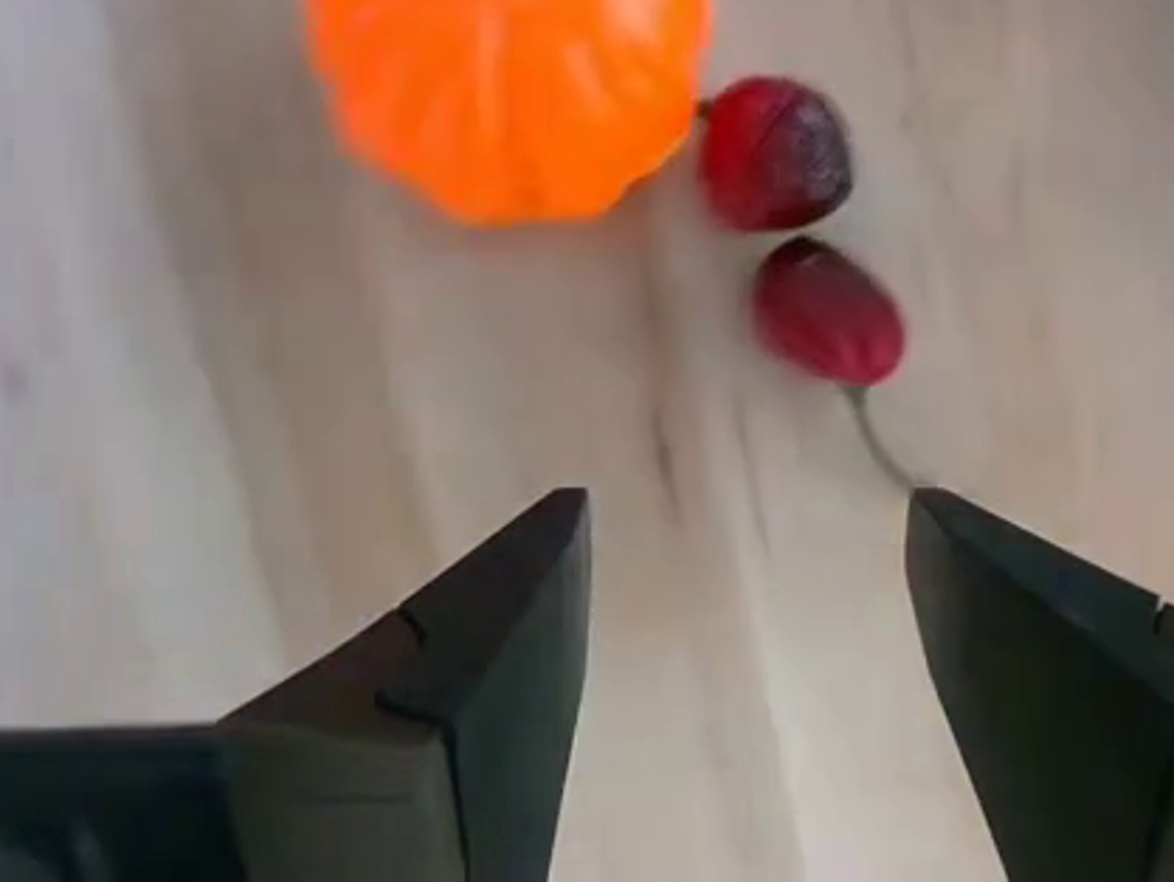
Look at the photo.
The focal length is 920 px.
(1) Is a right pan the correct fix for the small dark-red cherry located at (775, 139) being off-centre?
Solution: yes
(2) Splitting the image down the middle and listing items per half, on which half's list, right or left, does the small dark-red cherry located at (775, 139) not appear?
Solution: left
